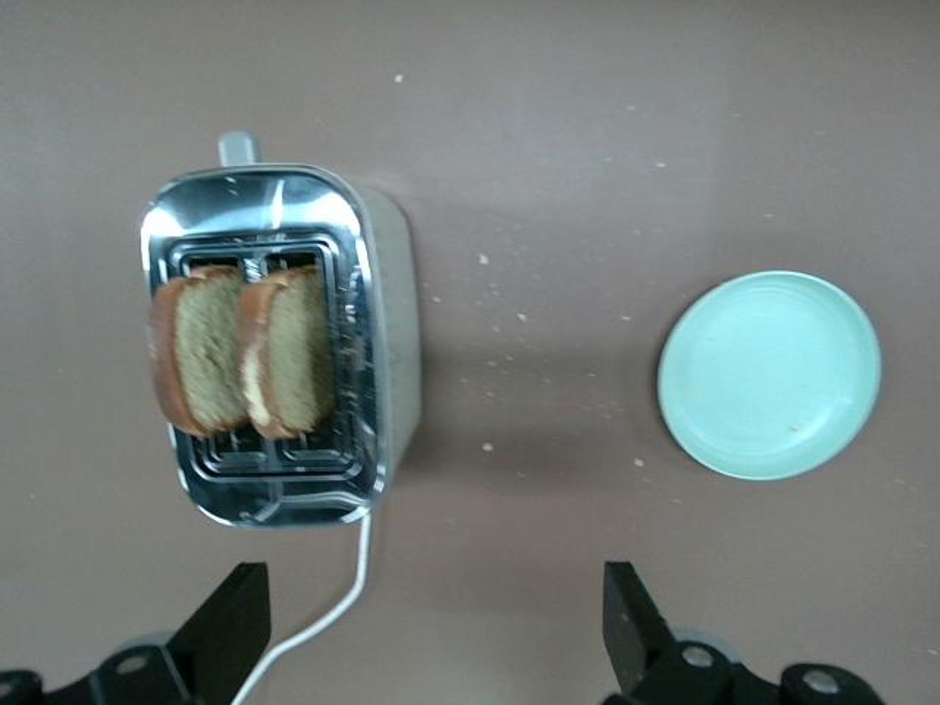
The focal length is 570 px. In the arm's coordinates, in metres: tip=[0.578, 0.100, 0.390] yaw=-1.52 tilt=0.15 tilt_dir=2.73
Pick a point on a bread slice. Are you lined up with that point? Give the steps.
Bread slice: at (282, 309)
Where the gripper would land: (491, 333)
Error right in the image ≈ -0.117 m
Error up in the image ≈ 0.053 m
Image right, in the arm's axes = (cos(yaw), sin(yaw)) = (cos(-1.52), sin(-1.52)) = (0.051, -0.999)
Image up, in the arm's axes = (-sin(yaw), cos(yaw)) = (0.999, 0.051)
Move = error right · image right + error up · image up = -0.117 · (0.051, -0.999) + 0.053 · (0.999, 0.051) = (0.047, 0.120) m
Goal = tip + move = (0.578, 0.100) + (0.047, 0.120) = (0.625, 0.220) m
Length of the move = √(0.047² + 0.120²) = 0.129 m
Lined up (within 0.02 m)? 0.129 ≥ 0.02, so no
